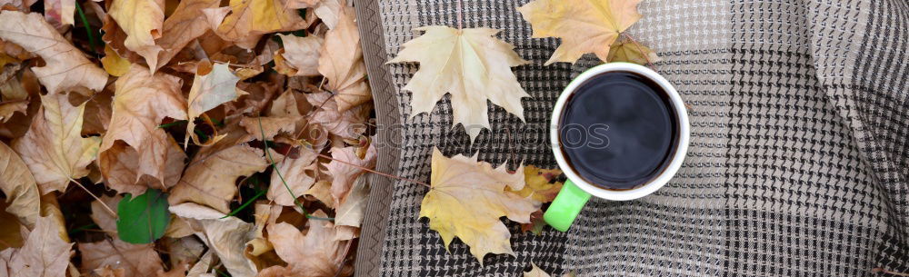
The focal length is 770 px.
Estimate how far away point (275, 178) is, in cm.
57.4
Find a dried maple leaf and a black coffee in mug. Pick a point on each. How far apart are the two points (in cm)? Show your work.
Dried maple leaf: pixel (463, 74), depth ≈ 51.1 cm
Black coffee in mug: pixel (619, 130), depth ≈ 49.4 cm
Offset in the image plane ≈ 10.7 cm
Depth offset = 51.1 - 49.4 = 1.7 cm
Distance = √(offset in the image plane² + depth offset²) = √(10.7² + 1.7²) = 10.8 cm
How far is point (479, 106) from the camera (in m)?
0.514
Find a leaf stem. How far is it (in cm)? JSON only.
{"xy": [376, 172], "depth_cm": 54.1}
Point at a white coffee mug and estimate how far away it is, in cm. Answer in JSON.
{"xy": [585, 188], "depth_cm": 46.4}
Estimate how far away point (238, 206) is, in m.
0.590
